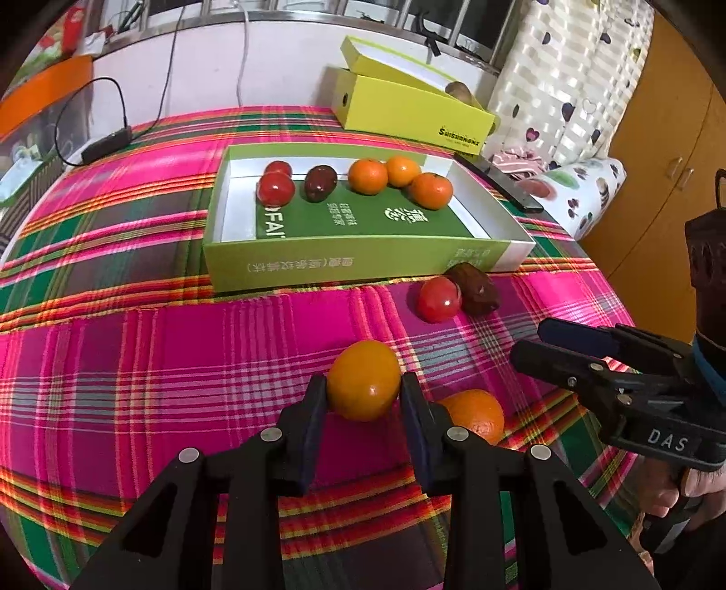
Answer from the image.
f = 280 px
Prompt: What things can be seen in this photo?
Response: Small orange, red and dark brown fruits, a green-and-white open box, a yellow box, a plaid cloth, black grippers, cables, a patterned curtain, a wooden cabinet and part of a hand.

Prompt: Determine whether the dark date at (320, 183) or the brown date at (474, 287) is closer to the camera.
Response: brown date

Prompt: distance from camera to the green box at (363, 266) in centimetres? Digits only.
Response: 16.6

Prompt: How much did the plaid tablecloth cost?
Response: Can't tell from the photo

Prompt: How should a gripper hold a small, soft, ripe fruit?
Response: Gently, without squeezing hard

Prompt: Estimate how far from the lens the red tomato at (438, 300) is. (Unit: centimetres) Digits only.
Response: 15.9

